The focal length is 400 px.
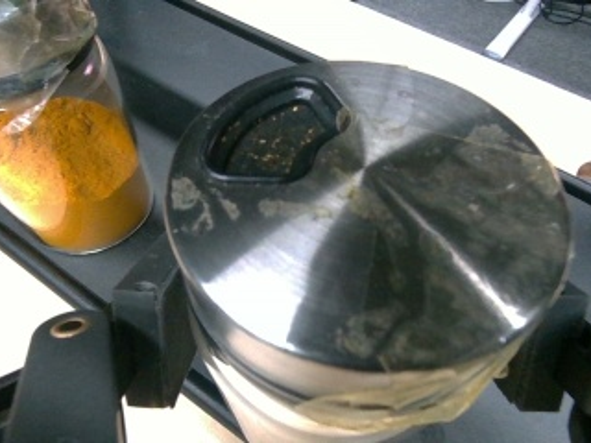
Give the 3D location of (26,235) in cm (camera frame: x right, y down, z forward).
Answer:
(-12.3, 0.6, 18.2)

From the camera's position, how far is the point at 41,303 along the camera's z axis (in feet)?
0.57

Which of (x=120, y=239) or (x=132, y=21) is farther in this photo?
(x=132, y=21)

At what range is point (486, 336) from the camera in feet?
0.16

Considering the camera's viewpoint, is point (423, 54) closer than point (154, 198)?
No

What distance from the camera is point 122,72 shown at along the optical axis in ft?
0.82

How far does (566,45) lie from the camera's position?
1.49 meters

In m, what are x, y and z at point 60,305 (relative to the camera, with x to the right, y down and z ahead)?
(-0.103, 0.037, 0.174)

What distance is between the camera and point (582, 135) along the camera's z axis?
271mm

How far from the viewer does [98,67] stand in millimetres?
131

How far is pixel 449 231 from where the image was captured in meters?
0.06

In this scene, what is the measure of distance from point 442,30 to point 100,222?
164.0 cm

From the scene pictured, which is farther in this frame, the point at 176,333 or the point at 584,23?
the point at 584,23

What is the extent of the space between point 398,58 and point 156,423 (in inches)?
11.08

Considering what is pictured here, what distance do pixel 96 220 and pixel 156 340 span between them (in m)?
0.11

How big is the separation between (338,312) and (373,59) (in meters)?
0.28

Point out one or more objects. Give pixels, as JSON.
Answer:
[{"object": "metal-lidded jar", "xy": [368, 229]}]

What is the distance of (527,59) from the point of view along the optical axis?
141.6cm
